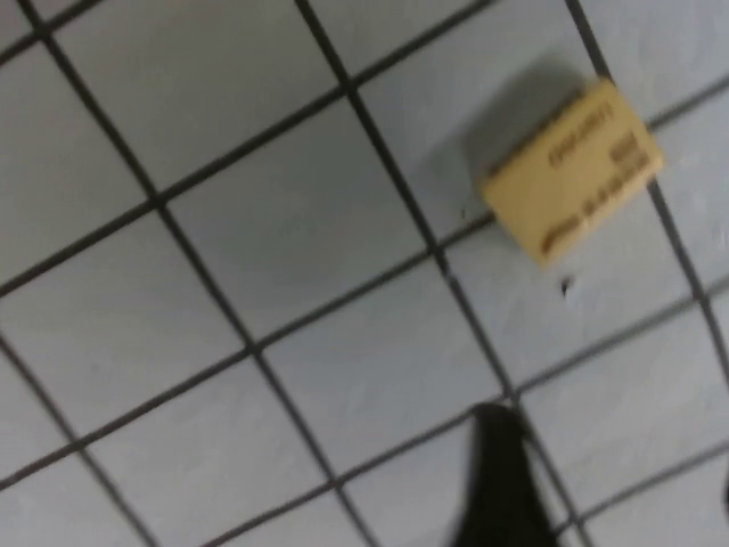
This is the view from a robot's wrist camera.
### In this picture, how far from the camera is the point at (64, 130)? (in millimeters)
Close to 155 millimeters.

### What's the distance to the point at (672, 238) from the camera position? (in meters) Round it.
The camera is 0.17 meters from the point at (672, 238).

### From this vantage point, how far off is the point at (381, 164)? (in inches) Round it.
Depth: 6 inches.

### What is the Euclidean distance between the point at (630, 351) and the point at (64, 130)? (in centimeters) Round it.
Roughly 14 centimeters.

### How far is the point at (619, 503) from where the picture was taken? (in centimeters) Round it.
It's about 19 centimeters away.

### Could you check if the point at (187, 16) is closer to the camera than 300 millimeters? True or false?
True.

